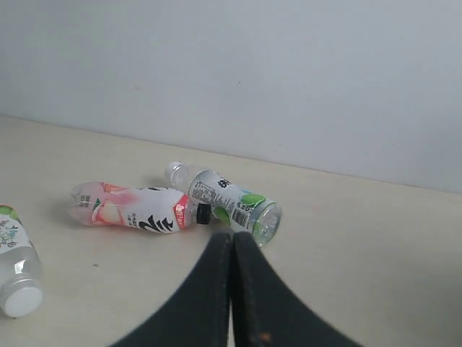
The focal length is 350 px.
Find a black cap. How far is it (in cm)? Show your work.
Location: (204, 210)
Endpoints: (202, 223), (205, 204)
Span in pixels = √((205 − 202)² + (223 − 204)²) = 19 px
Real span ≈ 2.9 cm
Distance = focal length × real span ÷ span in pixels = 350 × 2.9 ÷ 19 = 53.4 cm
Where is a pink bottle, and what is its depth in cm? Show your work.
Location: (159, 210)
Endpoints: (73, 202), (210, 214)
Span in pixels = √((210 − 73)² + (214 − 202)²) = 138 px
Real span ≈ 20.2 cm
Distance = focal length × real span ÷ span in pixels = 350 × 20.2 ÷ 138 = 51.2 cm
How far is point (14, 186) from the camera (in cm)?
64.3
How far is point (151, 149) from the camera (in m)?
0.798
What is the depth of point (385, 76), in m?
0.627
